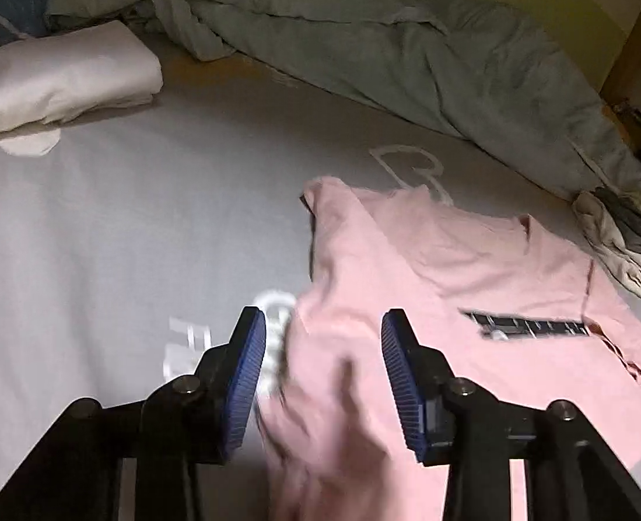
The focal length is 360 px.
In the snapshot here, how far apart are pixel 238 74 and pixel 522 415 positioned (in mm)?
472

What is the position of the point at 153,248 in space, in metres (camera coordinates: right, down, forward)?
(-0.099, -0.006, 0.198)

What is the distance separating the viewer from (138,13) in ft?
1.21

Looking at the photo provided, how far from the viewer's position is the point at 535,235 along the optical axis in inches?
15.36

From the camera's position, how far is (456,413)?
0.239ft

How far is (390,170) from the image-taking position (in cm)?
39.1

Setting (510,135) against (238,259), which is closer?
(238,259)

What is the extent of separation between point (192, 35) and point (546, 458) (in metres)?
0.53

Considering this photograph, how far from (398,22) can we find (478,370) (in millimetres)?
576

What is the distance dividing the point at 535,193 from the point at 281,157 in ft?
1.49

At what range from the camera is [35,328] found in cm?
13.3

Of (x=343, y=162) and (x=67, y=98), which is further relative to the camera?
(x=343, y=162)

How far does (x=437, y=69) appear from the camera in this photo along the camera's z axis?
0.51 m

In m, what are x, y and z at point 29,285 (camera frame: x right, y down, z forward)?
(-0.154, 0.018, 0.144)

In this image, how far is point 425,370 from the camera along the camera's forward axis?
0.09 metres

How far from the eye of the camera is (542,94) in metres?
0.67

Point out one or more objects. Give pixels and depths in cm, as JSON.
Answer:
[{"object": "pink shirt", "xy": [439, 302], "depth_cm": 24.4}, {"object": "grey bed sheet", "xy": [89, 244], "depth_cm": 17.9}, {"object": "rumpled grey-green duvet", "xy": [322, 28], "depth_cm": 49.2}]

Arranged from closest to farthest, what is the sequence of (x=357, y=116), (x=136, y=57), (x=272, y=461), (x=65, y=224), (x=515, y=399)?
(x=272, y=461)
(x=65, y=224)
(x=515, y=399)
(x=136, y=57)
(x=357, y=116)
